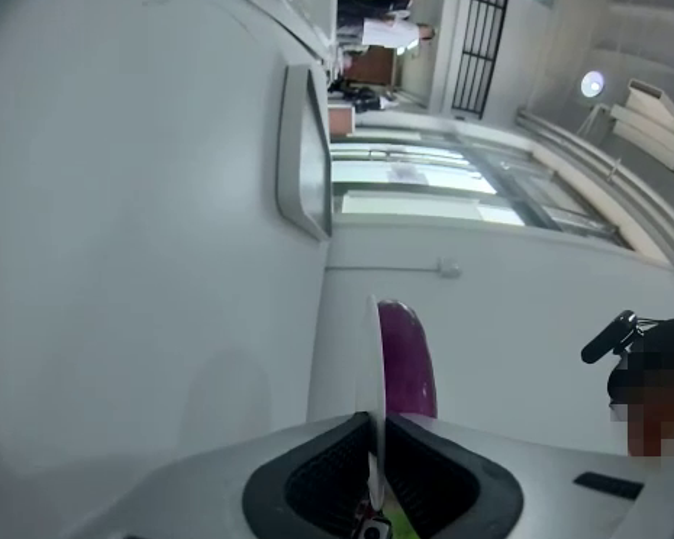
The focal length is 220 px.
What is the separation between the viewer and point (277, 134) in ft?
0.971

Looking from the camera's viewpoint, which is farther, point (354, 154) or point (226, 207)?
point (354, 154)

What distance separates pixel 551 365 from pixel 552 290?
0.398 metres

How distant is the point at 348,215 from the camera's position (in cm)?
107.1

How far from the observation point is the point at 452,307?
2.376ft

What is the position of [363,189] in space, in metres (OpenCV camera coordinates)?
(0.220, -0.721, 1.928)

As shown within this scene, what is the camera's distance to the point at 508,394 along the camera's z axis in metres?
0.505

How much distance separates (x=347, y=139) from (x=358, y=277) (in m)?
2.821

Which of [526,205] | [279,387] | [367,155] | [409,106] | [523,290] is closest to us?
[279,387]

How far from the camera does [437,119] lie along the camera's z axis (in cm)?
330.2

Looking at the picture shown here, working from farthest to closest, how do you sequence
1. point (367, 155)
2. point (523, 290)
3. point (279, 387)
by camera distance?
point (367, 155), point (523, 290), point (279, 387)

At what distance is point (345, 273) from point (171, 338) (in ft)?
2.431

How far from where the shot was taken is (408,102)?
3.887 m

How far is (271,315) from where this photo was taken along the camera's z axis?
287 millimetres

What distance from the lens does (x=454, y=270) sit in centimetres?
81.9

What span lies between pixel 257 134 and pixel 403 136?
359.5 cm

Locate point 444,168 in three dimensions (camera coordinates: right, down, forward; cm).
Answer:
(121.1, -122.1, 232.6)

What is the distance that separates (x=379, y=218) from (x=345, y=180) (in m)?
1.204

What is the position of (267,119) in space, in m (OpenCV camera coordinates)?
(-0.092, -0.193, 0.260)

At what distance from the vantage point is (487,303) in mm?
723

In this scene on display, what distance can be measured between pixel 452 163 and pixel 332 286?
2.616 m

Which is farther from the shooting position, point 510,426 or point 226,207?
point 510,426

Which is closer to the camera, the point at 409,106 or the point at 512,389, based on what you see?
the point at 512,389
